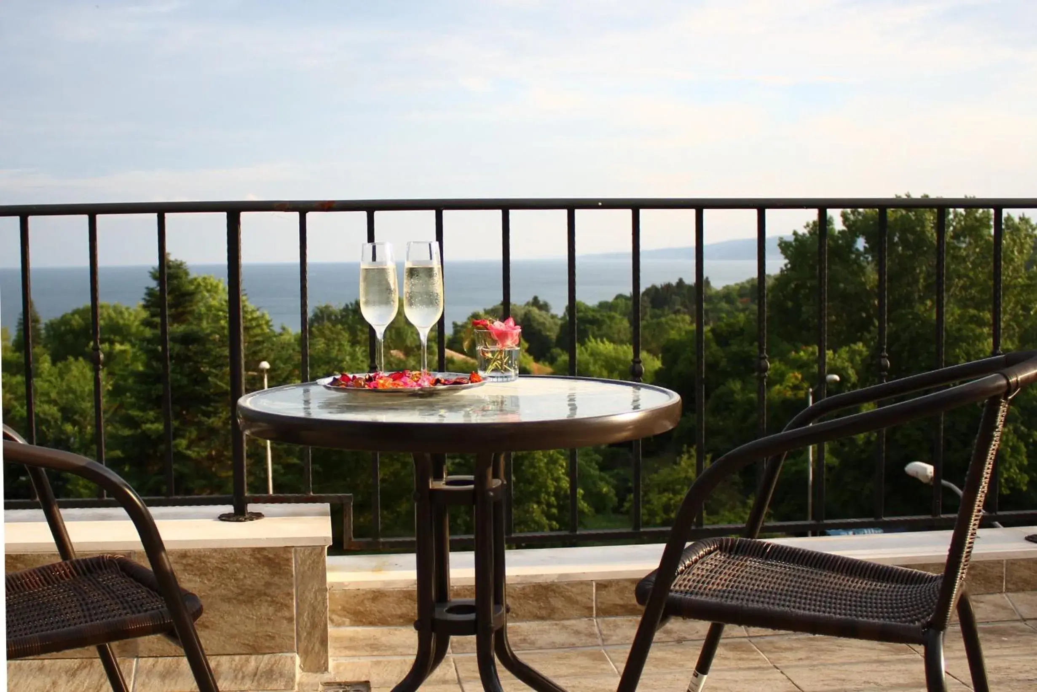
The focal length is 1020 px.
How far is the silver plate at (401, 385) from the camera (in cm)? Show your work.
Endpoints: (317, 380), (482, 385)
Physical size: about 27.6 cm
Size in the image = sqrt((482 - 317)^2 + (385 - 380)^2) = 165 px
Depth = focal length * physical size / size in the image = 1020 * 27.6 / 165 = 170.6 cm
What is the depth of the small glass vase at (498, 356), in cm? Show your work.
Endpoints: (489, 331), (489, 381)
Physical size: about 9.3 cm
Size in the image = 381 - 331 = 50 px
Depth = focal length * physical size / size in the image = 1020 * 9.3 / 50 = 189.7 cm
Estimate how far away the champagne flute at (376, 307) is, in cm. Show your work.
Endpoints: (378, 241), (378, 371)
Physical size: about 22.5 cm
Size in the image = 371 - 241 = 130 px
Depth = focal length * physical size / size in the image = 1020 * 22.5 / 130 = 176.5 cm
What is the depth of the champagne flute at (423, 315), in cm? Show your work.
Endpoints: (423, 241), (423, 372)
Physical size: about 22.5 cm
Size in the image = 372 - 241 = 131 px
Depth = focal length * physical size / size in the image = 1020 * 22.5 / 131 = 175.2 cm
